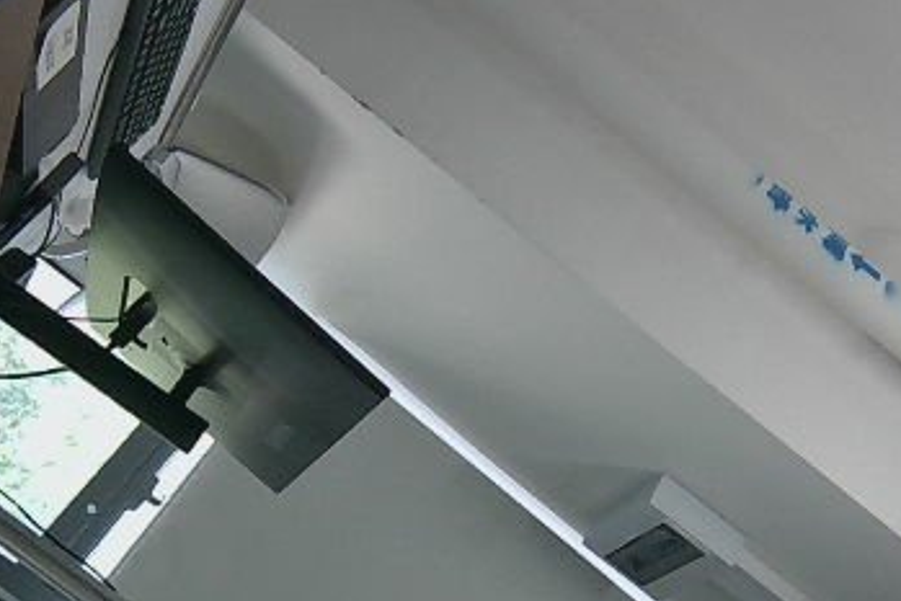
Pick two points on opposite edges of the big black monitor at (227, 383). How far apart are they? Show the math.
Actual span ≈ 31.4 cm
Opposite edges: (88, 255), (312, 461)
Apparent span = √((312 - 88)² + (461 - 255)²) = 304 px
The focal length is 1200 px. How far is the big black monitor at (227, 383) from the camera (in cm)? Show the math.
Distance = focal length × actual span / apparent span = 1200 × 31.4 / 304 = 123.9 cm
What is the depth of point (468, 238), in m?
2.469
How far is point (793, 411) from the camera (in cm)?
246.1
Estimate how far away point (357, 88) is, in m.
2.371
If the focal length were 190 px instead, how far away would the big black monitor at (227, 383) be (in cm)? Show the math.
Distance = focal length × actual span / apparent span = 190 × 31.4 / 304 = 19.6 cm
